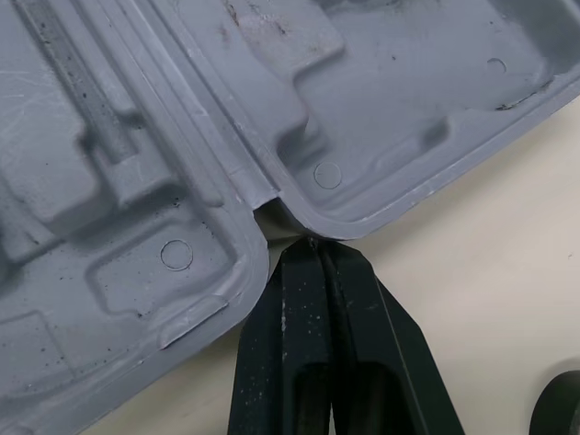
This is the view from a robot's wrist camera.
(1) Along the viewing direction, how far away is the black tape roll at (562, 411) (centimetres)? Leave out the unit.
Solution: 10.2
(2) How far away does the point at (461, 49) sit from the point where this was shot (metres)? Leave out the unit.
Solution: 0.122
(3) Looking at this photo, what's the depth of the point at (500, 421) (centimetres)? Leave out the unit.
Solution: 10.5
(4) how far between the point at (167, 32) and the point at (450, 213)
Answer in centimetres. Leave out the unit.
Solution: 10.0
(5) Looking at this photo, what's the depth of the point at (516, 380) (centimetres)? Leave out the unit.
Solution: 10.9
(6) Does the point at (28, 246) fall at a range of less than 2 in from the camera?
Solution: nope
